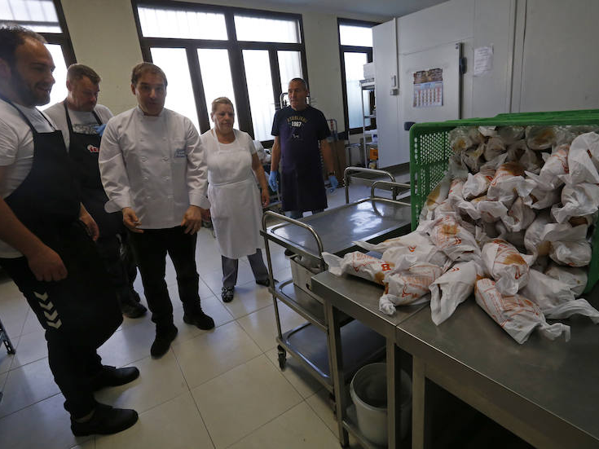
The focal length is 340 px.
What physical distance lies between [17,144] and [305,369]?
4.88 ft

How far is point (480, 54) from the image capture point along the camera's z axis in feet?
8.13

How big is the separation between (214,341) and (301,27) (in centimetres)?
492

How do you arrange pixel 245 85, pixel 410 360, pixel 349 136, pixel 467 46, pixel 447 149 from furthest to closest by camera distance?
pixel 349 136, pixel 245 85, pixel 467 46, pixel 410 360, pixel 447 149

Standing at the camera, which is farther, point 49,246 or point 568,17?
point 568,17

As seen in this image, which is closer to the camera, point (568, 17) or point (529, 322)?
point (529, 322)

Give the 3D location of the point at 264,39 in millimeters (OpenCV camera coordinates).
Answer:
(-497, -2676, 4985)

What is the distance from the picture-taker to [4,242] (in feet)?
3.94

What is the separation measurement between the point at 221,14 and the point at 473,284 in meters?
5.01

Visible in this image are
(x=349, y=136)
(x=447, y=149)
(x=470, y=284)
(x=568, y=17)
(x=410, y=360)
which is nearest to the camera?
(x=470, y=284)

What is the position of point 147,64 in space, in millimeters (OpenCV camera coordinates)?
(-712, -755, 1651)

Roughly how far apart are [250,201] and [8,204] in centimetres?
131

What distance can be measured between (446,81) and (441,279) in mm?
2485

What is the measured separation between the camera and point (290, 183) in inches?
111

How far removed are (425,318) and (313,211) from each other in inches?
84.6

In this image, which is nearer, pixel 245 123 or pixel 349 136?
pixel 245 123

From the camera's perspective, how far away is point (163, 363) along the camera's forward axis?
191 centimetres

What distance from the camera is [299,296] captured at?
1667 mm

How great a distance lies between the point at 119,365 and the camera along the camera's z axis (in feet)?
6.37

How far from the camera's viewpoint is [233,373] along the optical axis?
1.78 m

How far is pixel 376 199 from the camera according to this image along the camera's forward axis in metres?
1.81

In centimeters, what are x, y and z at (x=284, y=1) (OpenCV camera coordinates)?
(-21, -313, 481)

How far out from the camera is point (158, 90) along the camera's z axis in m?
1.68
